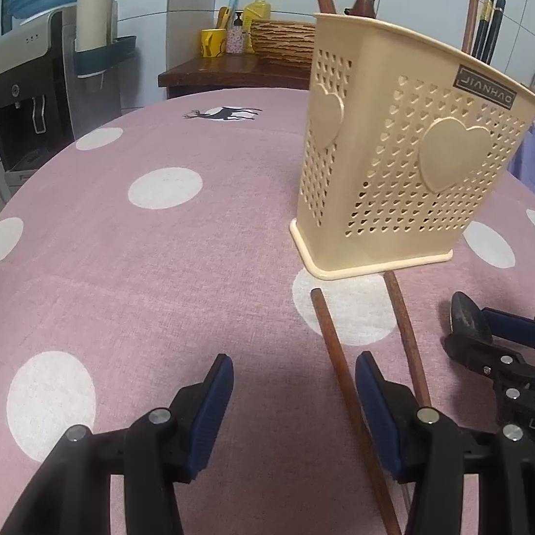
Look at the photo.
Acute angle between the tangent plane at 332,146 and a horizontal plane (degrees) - 88 deg
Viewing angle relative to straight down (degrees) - 42 deg
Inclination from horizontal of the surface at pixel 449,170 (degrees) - 86 deg
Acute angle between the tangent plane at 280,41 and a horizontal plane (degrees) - 79 deg
